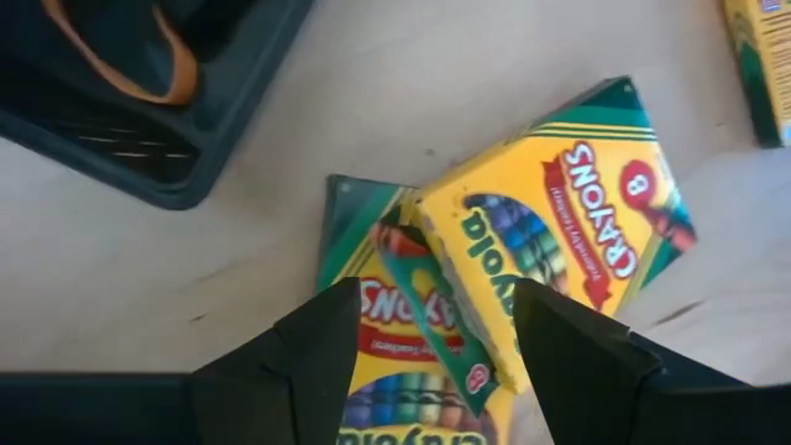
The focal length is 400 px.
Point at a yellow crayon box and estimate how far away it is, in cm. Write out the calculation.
Location: (559, 211)
Edges: (513, 138), (613, 312)
Size in the image = √((613 − 513)² + (312 − 138)²) = 201 px
Physical size ≈ 7.1 cm
Depth = focal length × physical size / size in the image = 400 × 7.1 / 201 = 14.1 cm
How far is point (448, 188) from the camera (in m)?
0.120
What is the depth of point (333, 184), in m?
0.135
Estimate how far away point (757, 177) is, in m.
0.173
